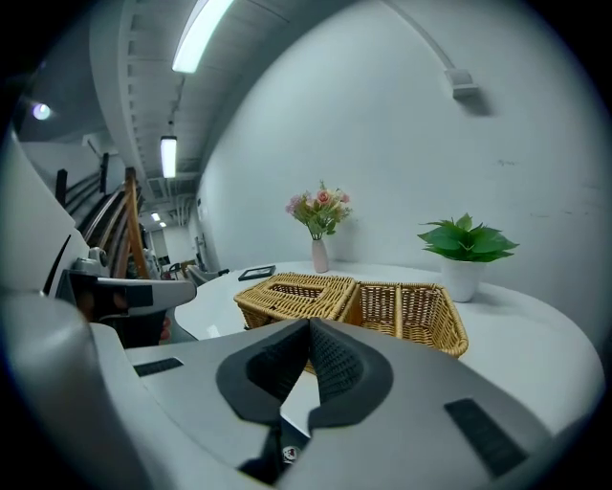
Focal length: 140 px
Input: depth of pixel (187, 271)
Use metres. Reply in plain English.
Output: From the viewpoint of this photo, pixel (187, 271) is 0.995 metres away.
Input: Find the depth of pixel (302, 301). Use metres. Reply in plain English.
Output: The depth of pixel (302, 301) is 0.199 metres.
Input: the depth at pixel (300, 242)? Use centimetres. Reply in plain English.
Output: From the lens, pixel (300, 242) is about 79.1 centimetres away.
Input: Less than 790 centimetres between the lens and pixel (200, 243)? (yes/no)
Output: Yes
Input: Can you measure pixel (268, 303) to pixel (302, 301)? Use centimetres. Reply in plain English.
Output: Pixel (268, 303) and pixel (302, 301) are 5.3 centimetres apart.
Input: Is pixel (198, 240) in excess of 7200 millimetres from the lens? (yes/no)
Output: No
